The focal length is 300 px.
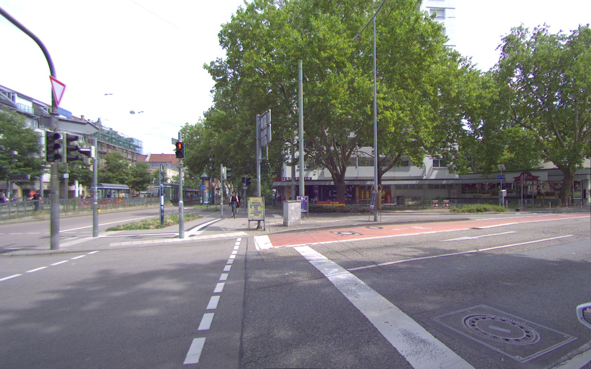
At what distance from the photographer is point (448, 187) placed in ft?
148

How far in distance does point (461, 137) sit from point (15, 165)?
57.5 m

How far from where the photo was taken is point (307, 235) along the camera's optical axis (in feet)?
35.0

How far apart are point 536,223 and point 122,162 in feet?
257

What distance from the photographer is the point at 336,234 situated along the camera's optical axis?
11008 mm

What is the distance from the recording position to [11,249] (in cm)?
890

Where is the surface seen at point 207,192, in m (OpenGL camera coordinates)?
(-13.88, -0.88, -46.70)

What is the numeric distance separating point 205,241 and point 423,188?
1639 inches

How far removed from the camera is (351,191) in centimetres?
4424

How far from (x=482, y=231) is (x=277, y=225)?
7878mm

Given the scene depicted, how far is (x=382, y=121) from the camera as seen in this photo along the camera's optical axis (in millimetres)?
19815

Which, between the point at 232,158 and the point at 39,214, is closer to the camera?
the point at 39,214

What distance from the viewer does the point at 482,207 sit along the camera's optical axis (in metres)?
25.0

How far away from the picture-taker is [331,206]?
82.3ft

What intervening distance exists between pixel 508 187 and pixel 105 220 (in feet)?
152

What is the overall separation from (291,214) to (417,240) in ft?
16.9

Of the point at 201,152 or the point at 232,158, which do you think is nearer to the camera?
the point at 232,158

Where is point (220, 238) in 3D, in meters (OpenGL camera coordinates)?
(-2.60, -1.66, -10.15)

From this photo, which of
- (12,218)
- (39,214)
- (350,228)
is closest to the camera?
(350,228)

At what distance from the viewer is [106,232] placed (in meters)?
12.2

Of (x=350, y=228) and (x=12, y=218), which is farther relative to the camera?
(x=12, y=218)

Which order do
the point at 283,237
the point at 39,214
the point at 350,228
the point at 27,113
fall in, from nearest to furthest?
1. the point at 283,237
2. the point at 350,228
3. the point at 39,214
4. the point at 27,113

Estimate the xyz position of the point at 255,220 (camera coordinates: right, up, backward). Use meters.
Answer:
(-1.66, -1.27, -11.96)
